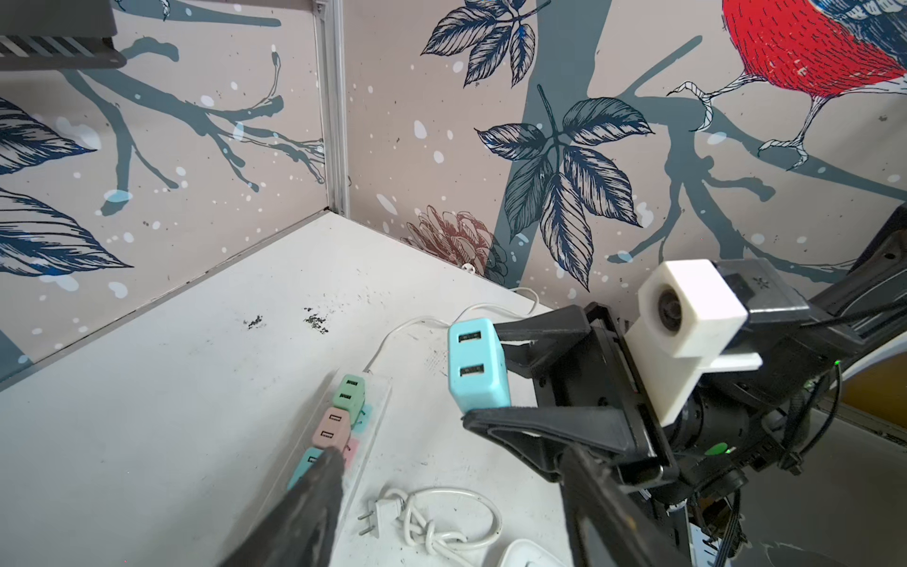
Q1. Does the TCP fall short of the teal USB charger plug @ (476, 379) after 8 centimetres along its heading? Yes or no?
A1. no

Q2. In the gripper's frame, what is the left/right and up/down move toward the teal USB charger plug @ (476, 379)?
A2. right: 1.4 centimetres, then down: 2.4 centimetres

